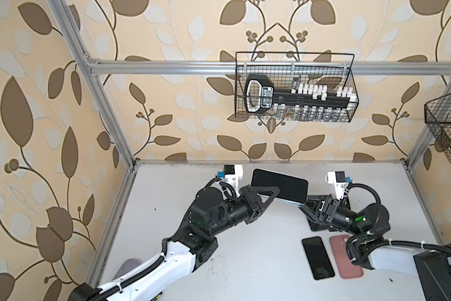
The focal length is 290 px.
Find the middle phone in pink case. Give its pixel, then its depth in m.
(320, 266), 0.933 m
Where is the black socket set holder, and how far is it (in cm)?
(260, 96), 85.2 cm
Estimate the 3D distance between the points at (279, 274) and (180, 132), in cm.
65.3
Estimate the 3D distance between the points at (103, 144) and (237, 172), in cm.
63.8
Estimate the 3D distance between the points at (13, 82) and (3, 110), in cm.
8.1
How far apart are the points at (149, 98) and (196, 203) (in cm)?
63.4
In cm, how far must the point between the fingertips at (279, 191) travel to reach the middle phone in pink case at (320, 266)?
34.5
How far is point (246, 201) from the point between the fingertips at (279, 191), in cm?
10.7
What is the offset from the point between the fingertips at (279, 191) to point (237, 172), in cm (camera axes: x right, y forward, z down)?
-10.3, -1.7, -4.6
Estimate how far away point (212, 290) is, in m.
0.898
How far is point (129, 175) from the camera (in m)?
1.249
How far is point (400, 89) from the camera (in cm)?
100.8
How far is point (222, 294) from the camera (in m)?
0.889
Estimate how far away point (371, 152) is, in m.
1.231
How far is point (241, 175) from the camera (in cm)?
71.9
